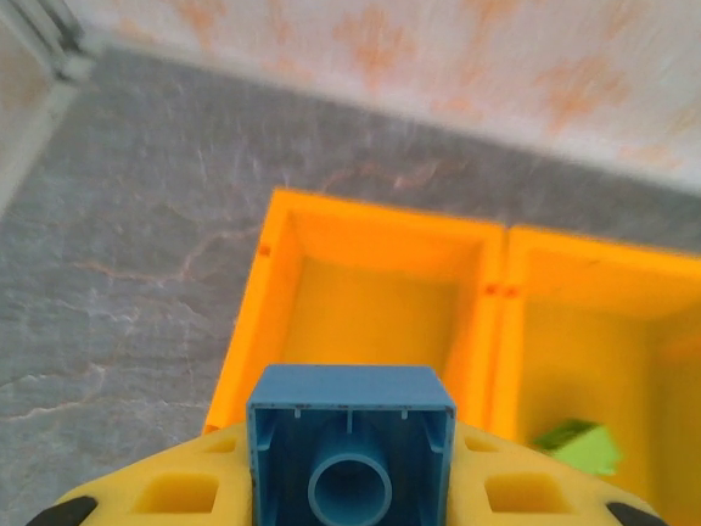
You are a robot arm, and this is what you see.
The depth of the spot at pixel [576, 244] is 23.5 centimeters.
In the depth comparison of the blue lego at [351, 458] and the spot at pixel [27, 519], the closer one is the blue lego at [351, 458].
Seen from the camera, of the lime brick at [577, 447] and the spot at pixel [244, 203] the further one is the spot at pixel [244, 203].
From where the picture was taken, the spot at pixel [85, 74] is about 38.6 centimeters away.
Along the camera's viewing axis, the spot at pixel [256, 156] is 34.9 centimeters out.
